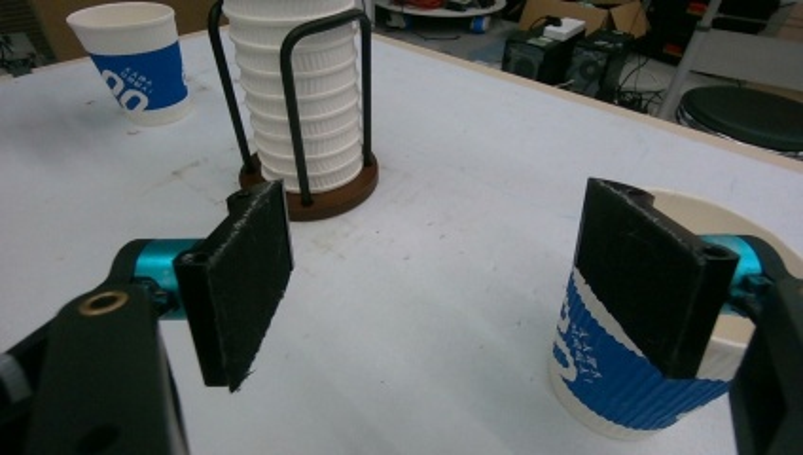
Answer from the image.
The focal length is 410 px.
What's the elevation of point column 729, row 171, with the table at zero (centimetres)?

0.0

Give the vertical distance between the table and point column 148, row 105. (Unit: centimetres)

2.1

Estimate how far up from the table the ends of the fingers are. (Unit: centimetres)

11.2

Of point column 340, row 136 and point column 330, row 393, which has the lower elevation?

point column 330, row 393

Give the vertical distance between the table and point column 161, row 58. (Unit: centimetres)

6.0

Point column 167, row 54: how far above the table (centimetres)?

6.2

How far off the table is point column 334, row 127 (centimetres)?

6.0

